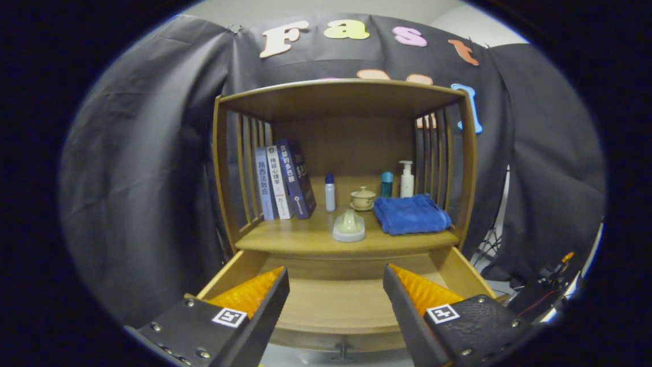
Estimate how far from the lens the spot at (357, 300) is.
32.7 centimeters

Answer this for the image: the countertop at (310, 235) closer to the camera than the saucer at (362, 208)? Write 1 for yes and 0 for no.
1

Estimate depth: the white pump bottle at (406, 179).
58.3 centimeters

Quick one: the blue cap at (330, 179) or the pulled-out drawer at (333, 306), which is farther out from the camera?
The blue cap

